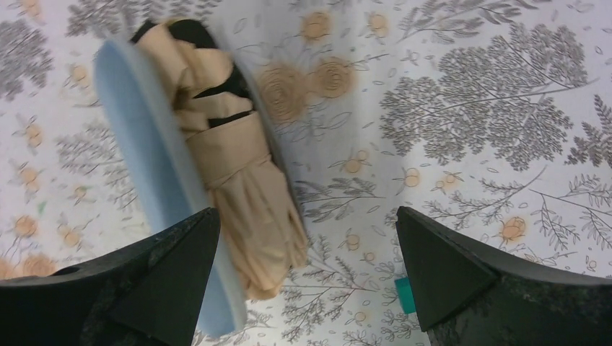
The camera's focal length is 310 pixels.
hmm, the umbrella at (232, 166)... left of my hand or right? left
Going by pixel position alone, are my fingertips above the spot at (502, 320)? Yes.
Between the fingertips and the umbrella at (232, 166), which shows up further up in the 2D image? The umbrella at (232, 166) is further up in the 2D image.
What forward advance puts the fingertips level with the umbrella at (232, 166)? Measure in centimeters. I'd say 4.7 centimeters.
